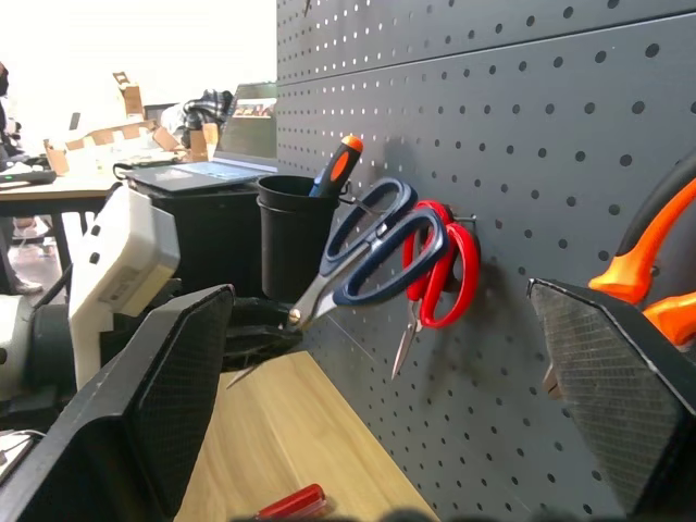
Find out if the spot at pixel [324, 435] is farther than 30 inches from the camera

No

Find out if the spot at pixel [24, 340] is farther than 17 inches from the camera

No

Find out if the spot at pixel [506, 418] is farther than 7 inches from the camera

Yes

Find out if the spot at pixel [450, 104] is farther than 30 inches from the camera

No

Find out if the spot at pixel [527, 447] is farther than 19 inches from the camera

No

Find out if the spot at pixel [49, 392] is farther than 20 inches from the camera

No

